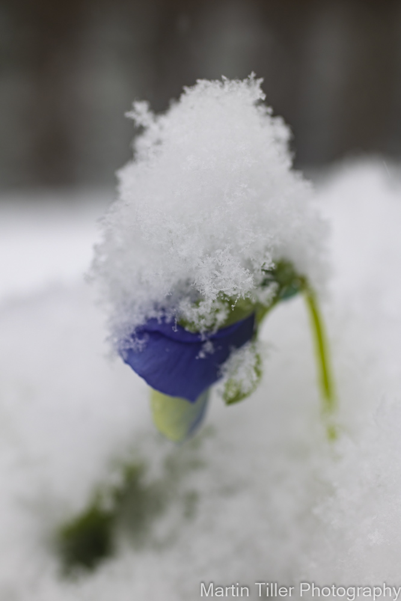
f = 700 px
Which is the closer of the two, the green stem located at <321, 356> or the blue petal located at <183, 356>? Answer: The blue petal
